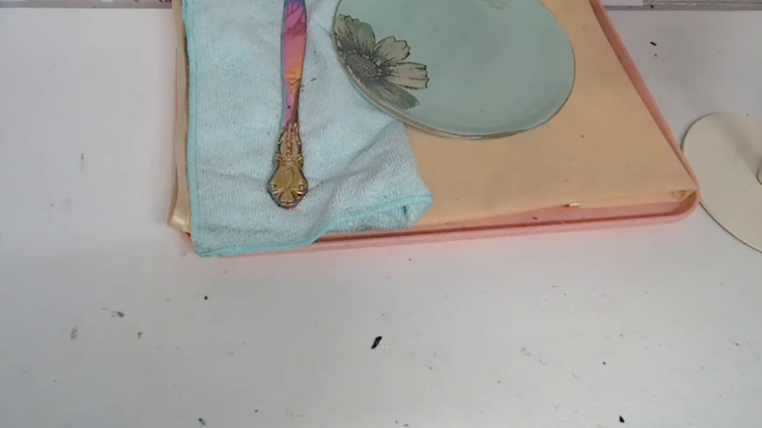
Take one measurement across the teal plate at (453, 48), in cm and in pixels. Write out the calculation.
Real size ≈ 19.5 cm
Edge pixels: (334, 34), (574, 66)
Size in pixels = √((574 - 334)² + (66 - 34)²) = 242 px
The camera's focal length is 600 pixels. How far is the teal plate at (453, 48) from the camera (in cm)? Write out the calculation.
Depth = focal length · real size / size in pixels = 600 · 19.5 / 242 = 48.3 cm
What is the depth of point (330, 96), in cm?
44.2
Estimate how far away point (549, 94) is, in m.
0.471
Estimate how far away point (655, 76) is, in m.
0.546
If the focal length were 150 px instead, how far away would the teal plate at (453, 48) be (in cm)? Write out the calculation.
Depth = focal length · real size / size in pixels = 150 · 19.5 / 242 = 12.1 cm
